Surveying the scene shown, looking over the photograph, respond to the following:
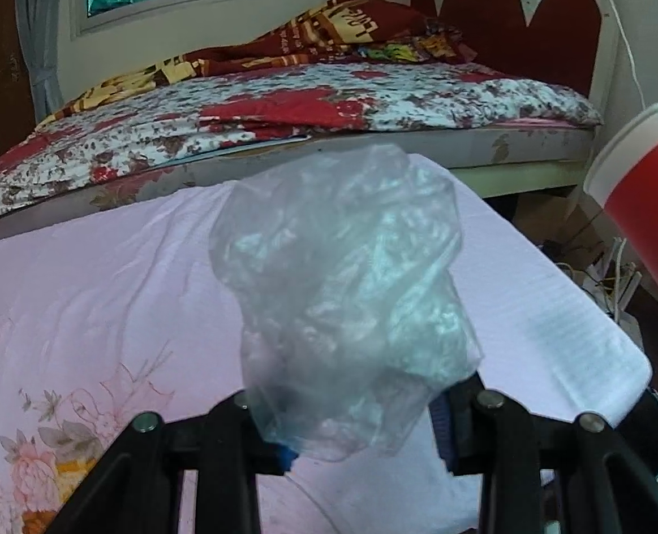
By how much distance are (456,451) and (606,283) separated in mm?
1187

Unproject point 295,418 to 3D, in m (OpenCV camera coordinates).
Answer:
(-0.008, 0.032, 0.067)

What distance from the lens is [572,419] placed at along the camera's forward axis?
0.207 metres

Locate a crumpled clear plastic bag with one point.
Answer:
(347, 296)

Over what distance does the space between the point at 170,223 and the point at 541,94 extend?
3.043 feet

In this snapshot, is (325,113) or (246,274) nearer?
(246,274)

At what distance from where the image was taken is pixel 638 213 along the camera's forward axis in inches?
3.99

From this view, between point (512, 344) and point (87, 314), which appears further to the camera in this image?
point (87, 314)

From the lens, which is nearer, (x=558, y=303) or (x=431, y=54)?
(x=558, y=303)

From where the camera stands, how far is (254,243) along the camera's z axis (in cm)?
7.2

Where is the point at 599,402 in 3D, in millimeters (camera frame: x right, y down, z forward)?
(224, 121, 211)

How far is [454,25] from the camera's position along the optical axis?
1.291m

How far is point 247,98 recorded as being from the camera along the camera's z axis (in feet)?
2.357

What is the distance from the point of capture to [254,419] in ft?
0.242

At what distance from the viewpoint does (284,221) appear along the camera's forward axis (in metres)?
0.072

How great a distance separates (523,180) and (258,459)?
0.990 meters

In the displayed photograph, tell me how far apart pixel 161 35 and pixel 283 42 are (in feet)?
2.572

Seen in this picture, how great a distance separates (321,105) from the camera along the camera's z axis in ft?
2.057
